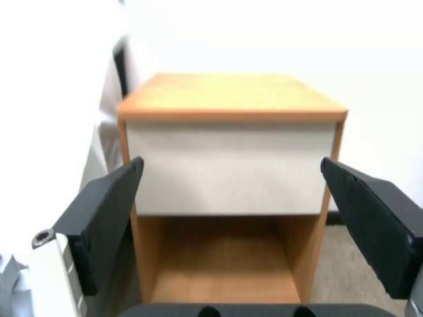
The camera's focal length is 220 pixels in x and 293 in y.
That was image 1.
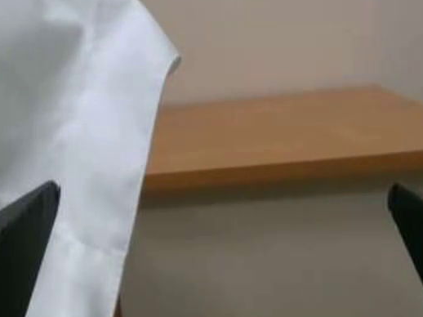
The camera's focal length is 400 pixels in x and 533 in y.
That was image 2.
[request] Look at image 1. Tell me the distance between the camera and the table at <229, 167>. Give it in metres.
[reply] 0.38
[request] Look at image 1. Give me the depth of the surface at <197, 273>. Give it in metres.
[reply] 0.59
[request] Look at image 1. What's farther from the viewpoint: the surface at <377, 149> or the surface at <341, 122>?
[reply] surface at <377, 149>
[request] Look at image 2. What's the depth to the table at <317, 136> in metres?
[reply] 0.42
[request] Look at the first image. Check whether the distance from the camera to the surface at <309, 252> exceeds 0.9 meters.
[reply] No
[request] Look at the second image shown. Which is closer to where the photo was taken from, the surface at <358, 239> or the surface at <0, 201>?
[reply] surface at <0, 201>
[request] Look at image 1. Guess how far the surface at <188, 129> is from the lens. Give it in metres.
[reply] 0.36
